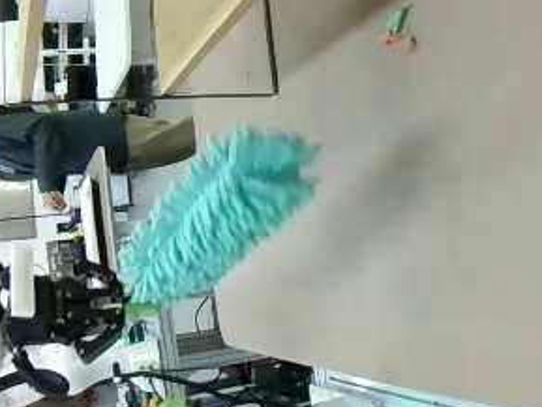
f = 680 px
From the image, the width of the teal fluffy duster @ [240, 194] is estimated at 3.5 inches.
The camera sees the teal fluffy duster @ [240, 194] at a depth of 21.8 inches.
